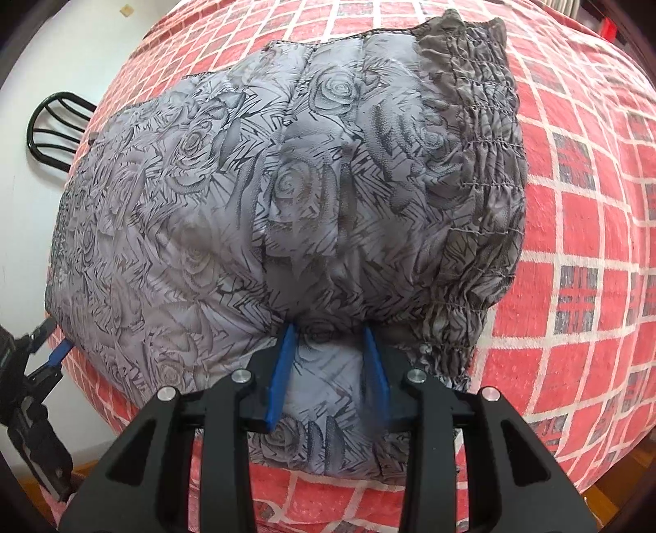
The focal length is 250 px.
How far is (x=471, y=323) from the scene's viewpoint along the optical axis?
9.5 cm

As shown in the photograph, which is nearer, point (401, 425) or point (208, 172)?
point (401, 425)

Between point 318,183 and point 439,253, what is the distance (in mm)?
55

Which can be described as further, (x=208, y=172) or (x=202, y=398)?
(x=208, y=172)

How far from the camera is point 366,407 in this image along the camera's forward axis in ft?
0.332

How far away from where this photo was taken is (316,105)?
97 mm

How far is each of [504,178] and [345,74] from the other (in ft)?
0.293

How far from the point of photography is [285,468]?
107mm

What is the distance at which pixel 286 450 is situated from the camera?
4.16 inches

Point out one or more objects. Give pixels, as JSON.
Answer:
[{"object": "chair", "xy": [53, 127]}, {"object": "bed cover", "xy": [582, 229]}]

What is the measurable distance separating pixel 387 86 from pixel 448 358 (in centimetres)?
12.8

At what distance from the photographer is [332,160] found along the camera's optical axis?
0.094 m

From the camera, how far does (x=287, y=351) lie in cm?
9.6

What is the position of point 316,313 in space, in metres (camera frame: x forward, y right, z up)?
(0.113, -0.005, -0.022)

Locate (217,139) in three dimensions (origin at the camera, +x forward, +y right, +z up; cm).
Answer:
(10.6, -5.6, 6.4)

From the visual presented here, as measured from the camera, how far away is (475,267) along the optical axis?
0.288 ft

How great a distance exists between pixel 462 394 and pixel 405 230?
0.211 ft
